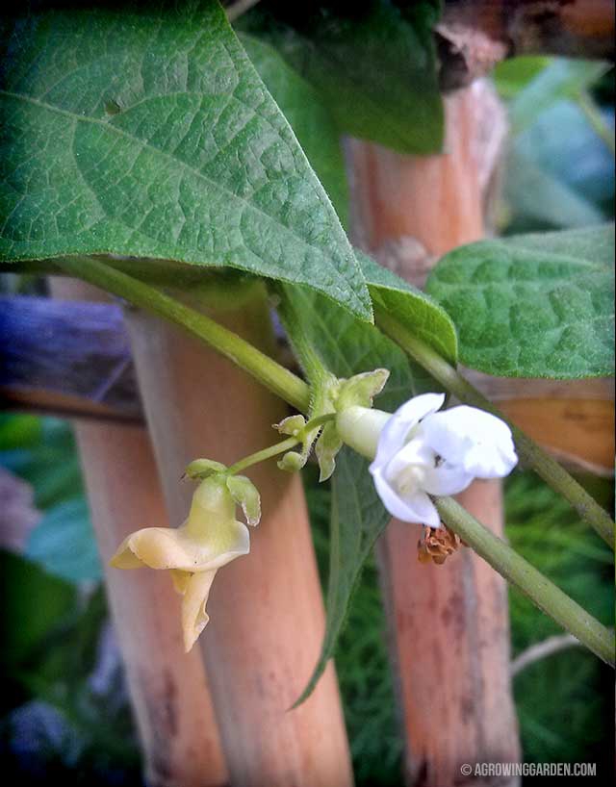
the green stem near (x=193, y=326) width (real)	0.003 m.
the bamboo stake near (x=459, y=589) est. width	0.022 m.
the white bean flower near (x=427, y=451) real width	0.014 m.
